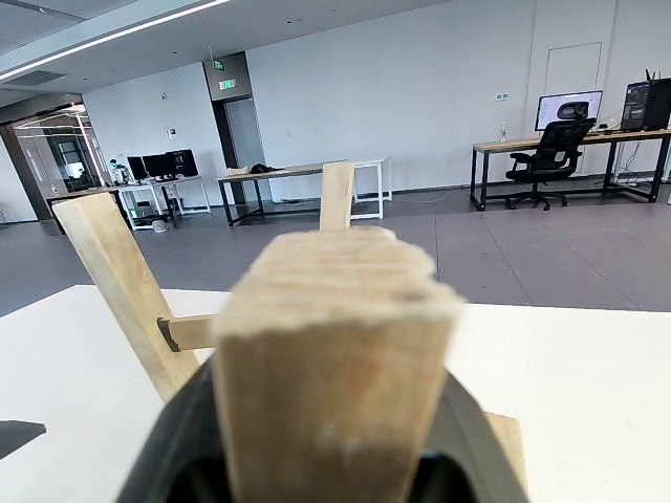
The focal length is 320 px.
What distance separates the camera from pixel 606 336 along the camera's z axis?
1.063 feet

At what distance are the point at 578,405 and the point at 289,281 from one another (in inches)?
12.36

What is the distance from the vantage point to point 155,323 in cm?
20.5

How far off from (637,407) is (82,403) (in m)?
0.532

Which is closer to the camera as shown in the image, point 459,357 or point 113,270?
point 113,270

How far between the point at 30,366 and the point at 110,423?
0.726ft

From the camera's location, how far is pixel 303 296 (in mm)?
56

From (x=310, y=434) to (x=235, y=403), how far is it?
0.044ft

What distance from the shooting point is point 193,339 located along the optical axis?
0.211 meters

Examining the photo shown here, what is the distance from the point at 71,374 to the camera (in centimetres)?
39.9

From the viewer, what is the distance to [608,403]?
0.262 meters

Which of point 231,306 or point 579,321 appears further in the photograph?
point 579,321

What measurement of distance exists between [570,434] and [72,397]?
0.492 m

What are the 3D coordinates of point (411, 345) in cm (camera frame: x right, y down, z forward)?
(1.3, 1.2, 5.1)

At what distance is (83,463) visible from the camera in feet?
0.914

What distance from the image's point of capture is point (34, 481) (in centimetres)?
26.5

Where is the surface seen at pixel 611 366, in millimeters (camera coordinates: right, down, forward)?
(258, 86, 294)

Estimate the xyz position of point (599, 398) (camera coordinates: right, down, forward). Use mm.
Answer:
(225, 106, 267)

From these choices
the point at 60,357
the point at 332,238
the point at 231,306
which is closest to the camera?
the point at 231,306

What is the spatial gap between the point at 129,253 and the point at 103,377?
0.914ft

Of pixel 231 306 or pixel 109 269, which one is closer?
pixel 231 306

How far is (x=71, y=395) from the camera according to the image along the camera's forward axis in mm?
363

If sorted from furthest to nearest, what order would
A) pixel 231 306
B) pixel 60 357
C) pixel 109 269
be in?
pixel 60 357 → pixel 109 269 → pixel 231 306
